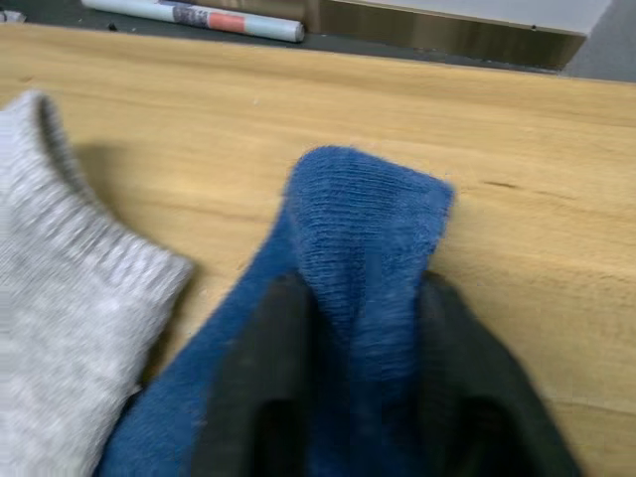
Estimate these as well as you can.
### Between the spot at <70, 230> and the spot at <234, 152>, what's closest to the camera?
The spot at <70, 230>

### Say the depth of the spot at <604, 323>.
10.8 centimeters

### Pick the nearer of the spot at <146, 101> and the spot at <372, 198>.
The spot at <372, 198>

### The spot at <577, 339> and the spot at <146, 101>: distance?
17.2 centimeters

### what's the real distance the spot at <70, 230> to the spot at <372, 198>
8.5 centimeters

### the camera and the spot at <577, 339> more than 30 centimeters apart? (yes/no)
No

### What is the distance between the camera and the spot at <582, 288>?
11.3 centimeters

